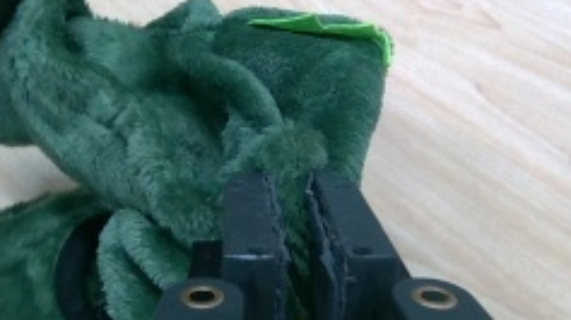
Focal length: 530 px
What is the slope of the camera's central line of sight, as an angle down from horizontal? 51 degrees
